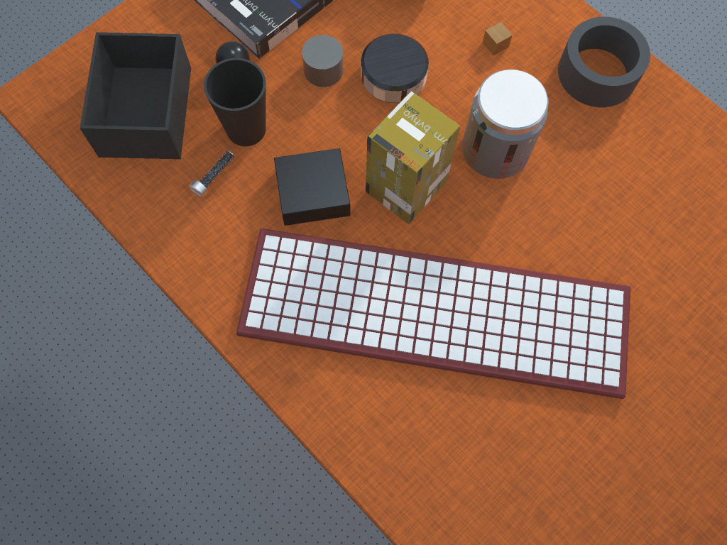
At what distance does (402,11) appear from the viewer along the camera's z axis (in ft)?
3.360

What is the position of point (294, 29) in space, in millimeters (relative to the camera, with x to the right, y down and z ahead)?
(-90, -320, 1009)

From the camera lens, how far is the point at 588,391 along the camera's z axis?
83.9 cm

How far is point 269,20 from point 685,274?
23.60 inches

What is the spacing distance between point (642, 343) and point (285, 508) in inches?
36.78

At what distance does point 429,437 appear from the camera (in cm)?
83.1

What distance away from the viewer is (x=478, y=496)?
810 mm

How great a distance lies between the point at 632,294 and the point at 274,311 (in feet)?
1.358

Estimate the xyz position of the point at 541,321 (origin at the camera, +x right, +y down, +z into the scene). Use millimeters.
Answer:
(199, 55, 860)

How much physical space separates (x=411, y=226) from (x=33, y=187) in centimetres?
123.1

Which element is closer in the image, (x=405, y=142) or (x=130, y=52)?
(x=405, y=142)

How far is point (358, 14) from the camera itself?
40.22 inches

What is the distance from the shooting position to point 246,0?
3.243 ft

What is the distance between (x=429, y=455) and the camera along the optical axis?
82.4 centimetres

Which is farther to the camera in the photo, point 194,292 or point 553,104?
point 553,104

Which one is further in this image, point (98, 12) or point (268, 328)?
point (98, 12)

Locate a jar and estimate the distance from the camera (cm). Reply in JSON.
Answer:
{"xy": [505, 123], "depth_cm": 83.3}

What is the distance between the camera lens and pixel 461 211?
0.924 m

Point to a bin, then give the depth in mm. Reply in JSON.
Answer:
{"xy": [136, 96], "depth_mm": 971}
